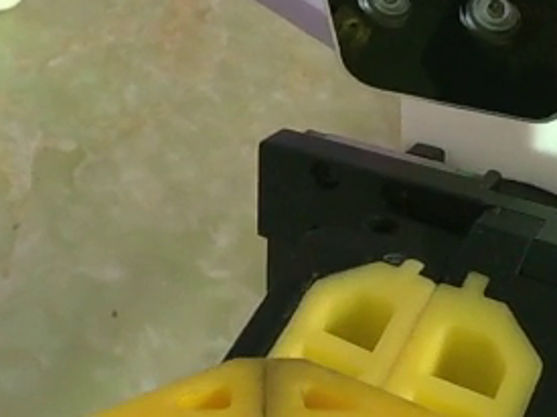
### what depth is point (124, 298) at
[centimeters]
Looks like 43.1 cm.

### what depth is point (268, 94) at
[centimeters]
Looks like 59.9 cm.

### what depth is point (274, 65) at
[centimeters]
Looks like 62.7 cm.

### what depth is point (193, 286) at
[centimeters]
Looks like 45.4 cm.

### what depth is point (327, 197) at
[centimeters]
Looks like 16.4 cm.

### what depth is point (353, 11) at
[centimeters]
Looks like 13.1 cm.

